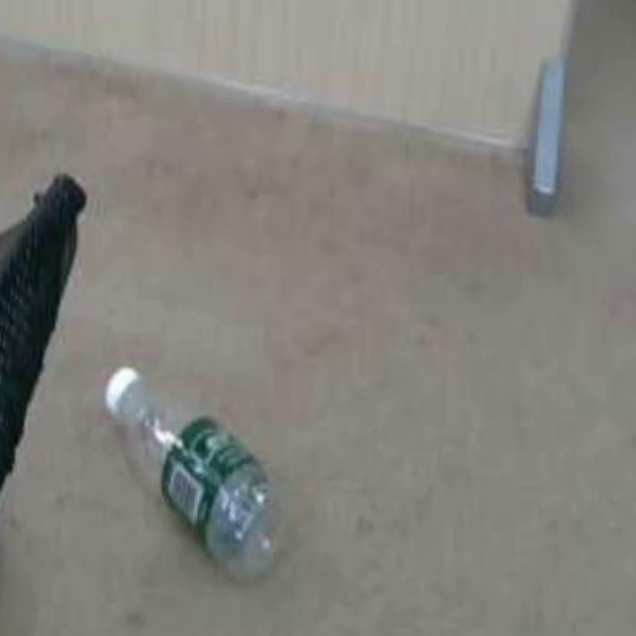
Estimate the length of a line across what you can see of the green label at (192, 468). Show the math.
Physical size ≈ 4.4 cm
Opposite edges: (169, 453), (219, 486)
Size in the image = √((219 - 169)² + (486 - 453)²) = 60 px
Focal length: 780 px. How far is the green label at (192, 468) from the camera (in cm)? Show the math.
Depth = focal length × physical size / size in the image = 780 × 4.4 / 60 = 57.2 cm
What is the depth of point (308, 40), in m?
1.097
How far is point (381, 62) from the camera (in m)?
1.101
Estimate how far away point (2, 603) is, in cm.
52.4
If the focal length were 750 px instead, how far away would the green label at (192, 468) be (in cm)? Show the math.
Depth = focal length × physical size / size in the image = 750 × 4.4 / 60 = 55.0 cm
